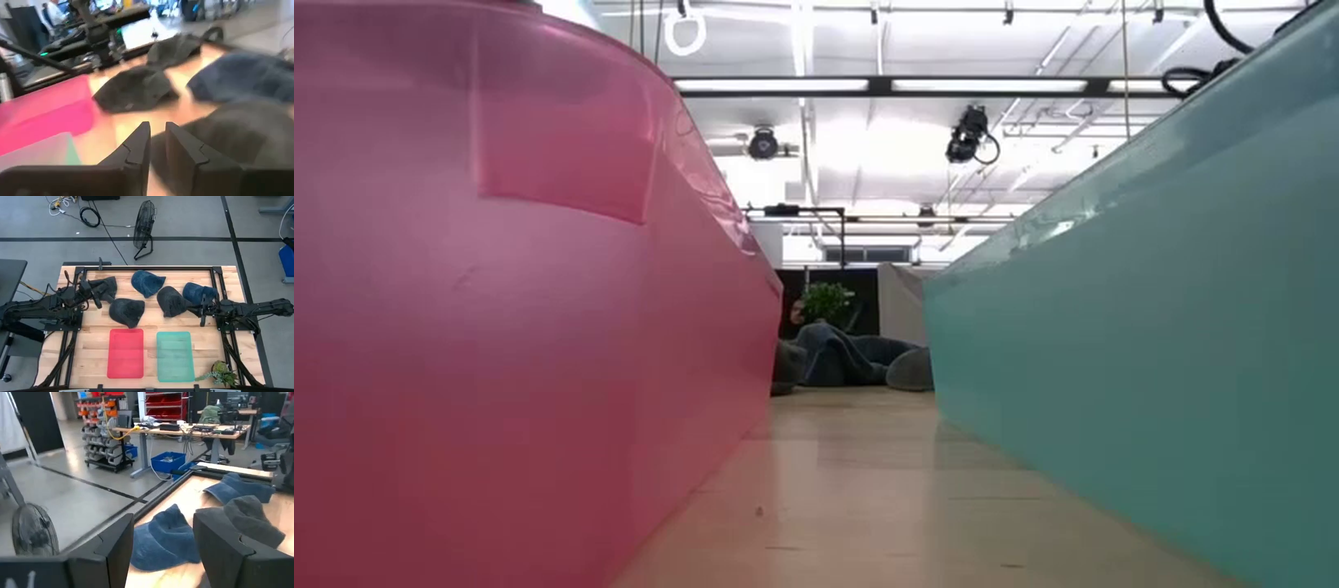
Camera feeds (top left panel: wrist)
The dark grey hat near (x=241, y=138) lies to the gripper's right.
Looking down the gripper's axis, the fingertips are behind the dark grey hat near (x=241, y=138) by 8.5 centimetres.
